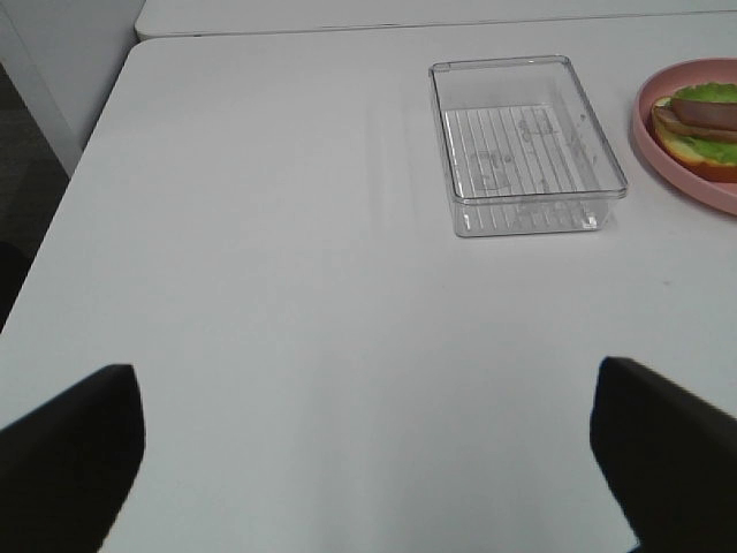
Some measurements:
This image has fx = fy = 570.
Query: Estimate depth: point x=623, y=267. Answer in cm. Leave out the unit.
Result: 44.7
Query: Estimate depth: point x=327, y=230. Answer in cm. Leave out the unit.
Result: 48.1
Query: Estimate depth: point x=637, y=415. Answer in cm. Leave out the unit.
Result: 10.4
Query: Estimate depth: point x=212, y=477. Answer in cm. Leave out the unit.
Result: 35.2
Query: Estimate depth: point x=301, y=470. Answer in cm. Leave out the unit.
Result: 35.2
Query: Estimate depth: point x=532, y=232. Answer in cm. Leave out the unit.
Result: 46.9
